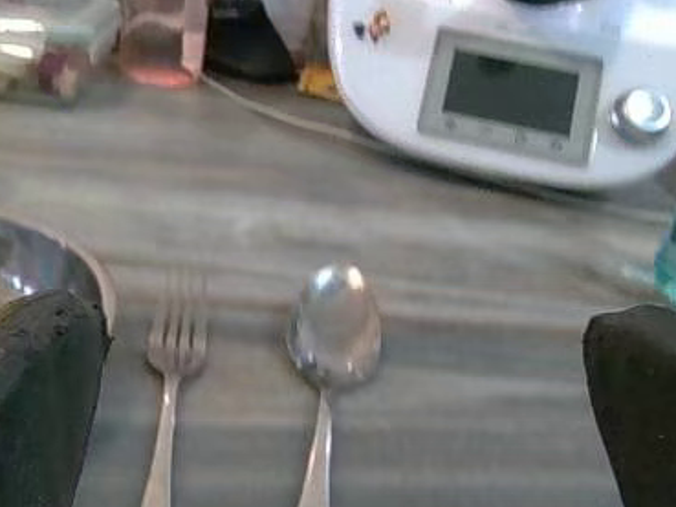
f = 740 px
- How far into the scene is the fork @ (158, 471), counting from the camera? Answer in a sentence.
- Relative to the camera, the fork @ (158, 471) sits at a depth of 25.1 cm.
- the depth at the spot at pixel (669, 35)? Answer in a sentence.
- Relative to the camera, the spot at pixel (669, 35) sits at a depth of 58.8 cm.
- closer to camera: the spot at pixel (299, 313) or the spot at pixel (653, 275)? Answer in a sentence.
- Out of the spot at pixel (299, 313) and the spot at pixel (653, 275), closest to the camera is the spot at pixel (299, 313).
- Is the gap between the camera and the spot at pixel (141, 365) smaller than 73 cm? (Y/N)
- Y
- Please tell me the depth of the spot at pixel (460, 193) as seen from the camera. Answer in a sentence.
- The z-distance from the camera to the spot at pixel (460, 193) is 55.3 cm.
